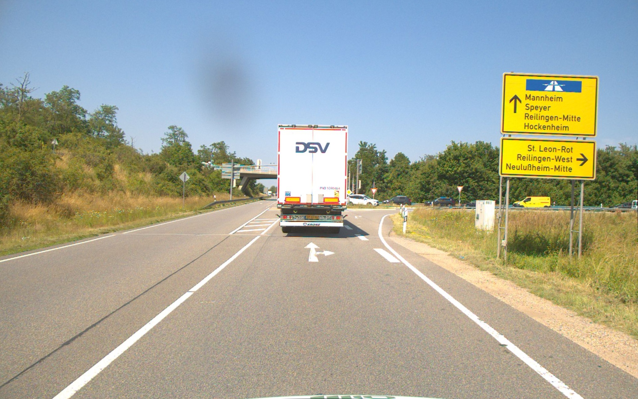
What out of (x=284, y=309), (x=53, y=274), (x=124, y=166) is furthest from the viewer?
(x=124, y=166)

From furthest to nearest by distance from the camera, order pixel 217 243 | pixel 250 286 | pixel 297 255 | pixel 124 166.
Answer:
pixel 124 166
pixel 217 243
pixel 297 255
pixel 250 286

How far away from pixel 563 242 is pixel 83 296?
39.5 feet

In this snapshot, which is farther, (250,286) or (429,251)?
(429,251)

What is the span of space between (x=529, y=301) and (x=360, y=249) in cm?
713

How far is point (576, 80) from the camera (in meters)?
12.9

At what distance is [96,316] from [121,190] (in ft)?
119

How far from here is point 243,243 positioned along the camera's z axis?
1676cm

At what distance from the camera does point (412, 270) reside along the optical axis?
1106cm

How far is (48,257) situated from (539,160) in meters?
12.1

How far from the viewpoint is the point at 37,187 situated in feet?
91.9

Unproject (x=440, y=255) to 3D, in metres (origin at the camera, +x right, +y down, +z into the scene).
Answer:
(3.17, 1.54, 14.66)

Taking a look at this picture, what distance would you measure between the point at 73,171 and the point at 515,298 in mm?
32113

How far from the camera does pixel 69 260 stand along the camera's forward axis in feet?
40.6

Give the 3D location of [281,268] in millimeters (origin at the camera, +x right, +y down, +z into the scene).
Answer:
(-890, 1444, 11214)

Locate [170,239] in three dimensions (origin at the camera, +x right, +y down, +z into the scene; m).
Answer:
(-5.15, 1.38, 18.03)

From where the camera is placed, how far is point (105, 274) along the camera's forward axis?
10155mm

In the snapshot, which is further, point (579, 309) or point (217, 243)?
point (217, 243)

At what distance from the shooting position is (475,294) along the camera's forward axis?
27.6 ft

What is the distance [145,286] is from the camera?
8863mm

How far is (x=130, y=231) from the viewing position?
70.9 ft

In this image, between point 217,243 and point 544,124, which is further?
point 217,243

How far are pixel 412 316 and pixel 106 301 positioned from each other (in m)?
4.28
